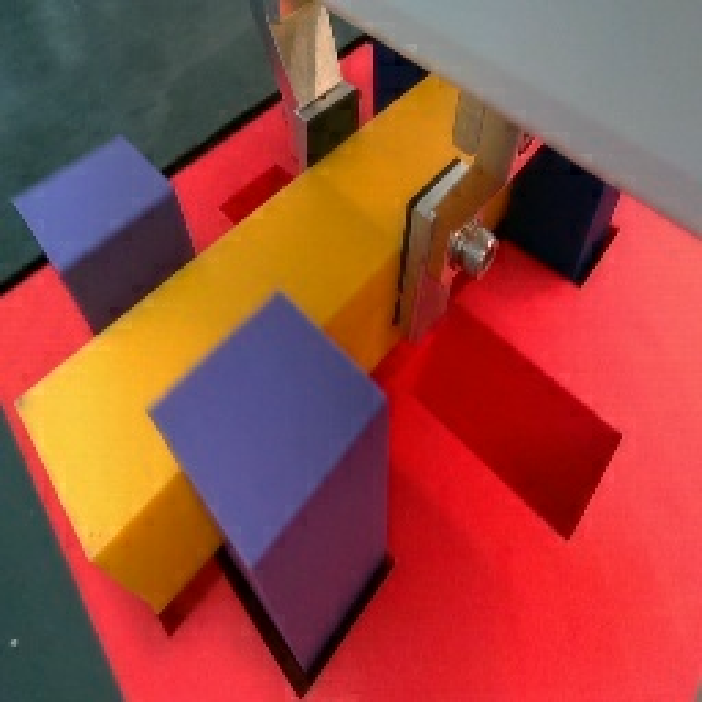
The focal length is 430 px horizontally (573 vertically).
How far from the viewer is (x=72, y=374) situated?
9.5 centimetres

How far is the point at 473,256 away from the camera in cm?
10.5

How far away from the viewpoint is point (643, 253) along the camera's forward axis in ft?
0.530

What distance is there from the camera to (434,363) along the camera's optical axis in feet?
0.569

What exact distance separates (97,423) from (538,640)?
10.7 centimetres

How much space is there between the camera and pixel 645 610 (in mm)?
104

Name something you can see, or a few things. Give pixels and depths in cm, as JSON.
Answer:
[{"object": "upright purple posts", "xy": [275, 453], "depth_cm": 6.7}, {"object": "red board", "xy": [481, 618], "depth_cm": 10.5}]

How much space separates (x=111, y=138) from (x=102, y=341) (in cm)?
22.8

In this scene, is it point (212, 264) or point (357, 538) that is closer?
point (357, 538)

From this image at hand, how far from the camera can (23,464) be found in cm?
19.9

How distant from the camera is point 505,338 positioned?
0.146 metres

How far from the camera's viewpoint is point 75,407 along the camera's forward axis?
0.299 feet

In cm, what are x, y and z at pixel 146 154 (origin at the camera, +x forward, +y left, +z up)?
(29.0, 13.3, 10.2)

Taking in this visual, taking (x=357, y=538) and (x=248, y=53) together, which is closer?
(x=357, y=538)

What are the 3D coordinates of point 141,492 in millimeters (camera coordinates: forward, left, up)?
(82, 39, -20)

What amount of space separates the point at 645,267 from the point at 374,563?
0.132m

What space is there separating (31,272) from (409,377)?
243 mm
